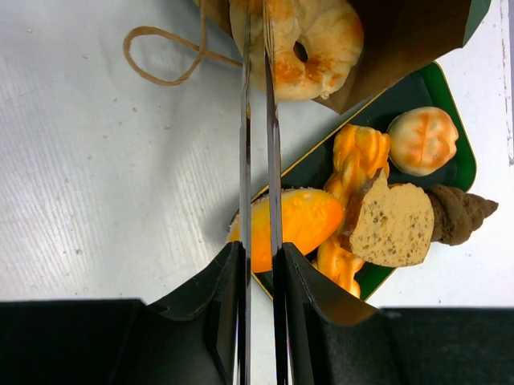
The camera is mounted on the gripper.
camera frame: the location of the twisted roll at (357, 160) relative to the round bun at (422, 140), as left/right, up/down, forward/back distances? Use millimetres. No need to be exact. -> 71 left; 23 down; 10 back
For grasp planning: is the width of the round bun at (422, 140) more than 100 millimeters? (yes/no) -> No.
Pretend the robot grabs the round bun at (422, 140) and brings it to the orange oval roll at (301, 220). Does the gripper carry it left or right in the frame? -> left
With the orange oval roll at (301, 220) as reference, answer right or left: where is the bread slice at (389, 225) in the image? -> right
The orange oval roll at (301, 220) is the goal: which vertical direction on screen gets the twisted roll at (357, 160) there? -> down
